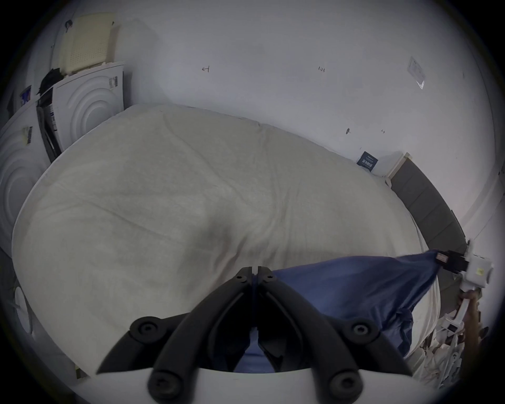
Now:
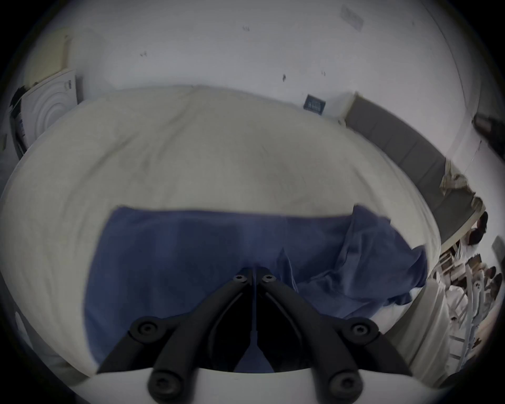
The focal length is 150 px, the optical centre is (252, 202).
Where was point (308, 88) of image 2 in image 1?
[366, 145]
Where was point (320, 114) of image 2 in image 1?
[370, 170]
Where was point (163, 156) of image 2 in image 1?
hidden
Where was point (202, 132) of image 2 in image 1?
[307, 246]
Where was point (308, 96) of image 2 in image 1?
[364, 153]
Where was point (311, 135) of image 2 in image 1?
[372, 228]
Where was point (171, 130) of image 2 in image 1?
[281, 242]
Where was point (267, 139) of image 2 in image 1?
[348, 249]
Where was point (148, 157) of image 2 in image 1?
hidden
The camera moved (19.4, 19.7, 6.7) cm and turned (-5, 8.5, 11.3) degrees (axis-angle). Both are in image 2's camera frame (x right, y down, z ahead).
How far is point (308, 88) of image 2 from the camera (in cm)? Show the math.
Match in image 1: (366, 145)
Lens distortion: too large to triangulate
Depth by eye ≈ 84.4 cm
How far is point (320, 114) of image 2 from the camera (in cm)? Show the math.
Match in image 1: (370, 170)
Lens distortion: too large to triangulate
Depth by eye ≈ 100.8 cm
